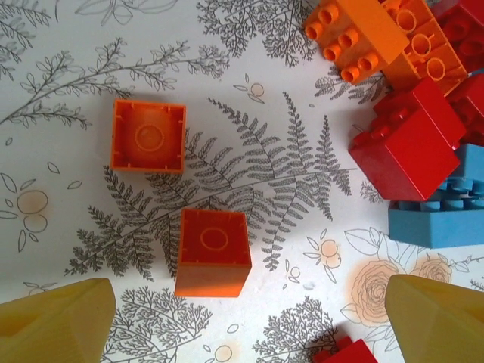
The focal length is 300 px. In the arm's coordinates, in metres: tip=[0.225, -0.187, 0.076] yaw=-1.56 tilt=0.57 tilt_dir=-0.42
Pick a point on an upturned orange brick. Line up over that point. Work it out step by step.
Upturned orange brick: pixel (214, 251)
Spot straight below the gripper: (229, 266)
Error right in the picture ≈ -0.006 m
Error up in the picture ≈ 0.006 m
Picture right, in the arm's axes = (cos(yaw), sin(yaw)) = (cos(-1.56), sin(-1.56)) = (0.011, -1.000)
Picture up, in the arm's axes = (-sin(yaw), cos(yaw)) = (1.000, 0.011)
Move = error right * picture right + error up * picture up = -0.006 * (0.011, -1.000) + 0.006 * (1.000, 0.011) = (0.006, 0.006) m
Goal = tip + move = (0.225, -0.187) + (0.006, 0.006) = (0.231, -0.181) m
Distance to move = sqrt(0.006^2 + 0.006^2) = 0.008 m
Lined up to begin with (within 0.02 m)? 0.008 < 0.02, so yes
